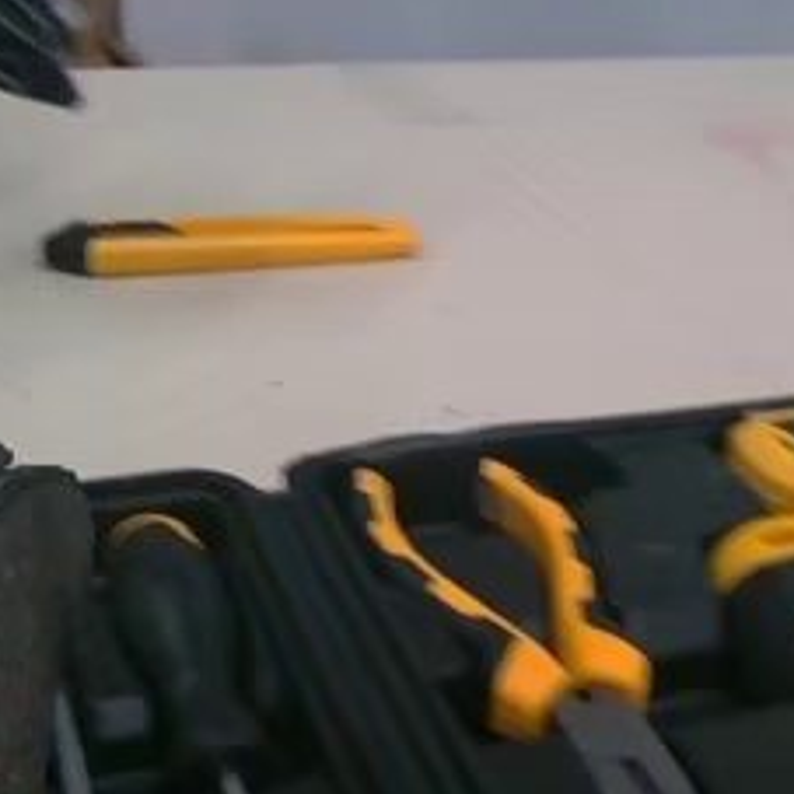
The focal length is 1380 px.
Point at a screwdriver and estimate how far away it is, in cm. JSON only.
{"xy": [166, 592], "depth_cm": 30.0}
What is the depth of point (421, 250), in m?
0.567
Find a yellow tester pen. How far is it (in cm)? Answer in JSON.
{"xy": [141, 243], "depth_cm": 51.2}
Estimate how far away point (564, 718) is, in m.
0.281
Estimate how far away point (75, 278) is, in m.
0.507
